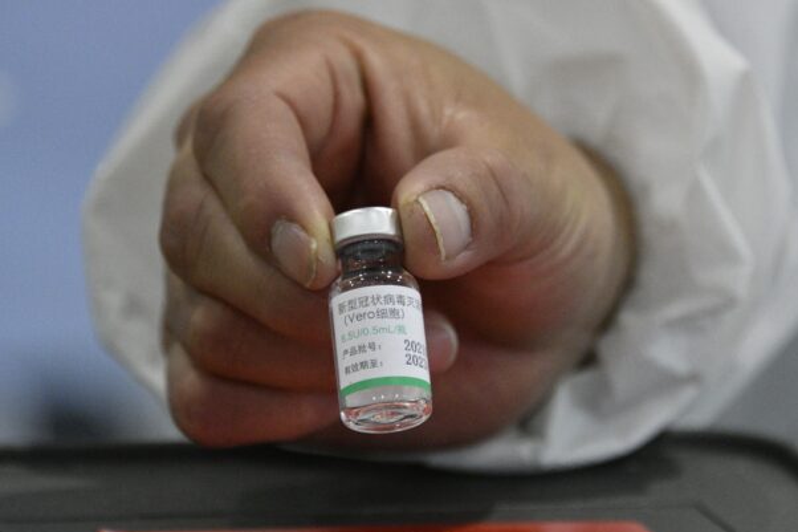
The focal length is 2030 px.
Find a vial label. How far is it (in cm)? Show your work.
Pixel: (379, 338)
Edge pixels: (370, 287), (387, 385)
Size in the image = √((387 - 370)² + (385 - 287)²) = 99 px
Actual size ≈ 1.6 cm
Depth = focal length × actual size / size in the image = 2030 × 1.6 / 99 = 32.8 cm
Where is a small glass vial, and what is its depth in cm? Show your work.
Pixel: (377, 327)
Edge pixels: (366, 207), (387, 433)
Size in the image = √((387 - 366)² + (433 - 207)²) = 227 px
Actual size ≈ 3.7 cm
Depth = focal length × actual size / size in the image = 2030 × 3.7 / 227 = 33.1 cm
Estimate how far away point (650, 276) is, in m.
0.462
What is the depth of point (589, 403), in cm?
46.2
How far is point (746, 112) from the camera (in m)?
0.468
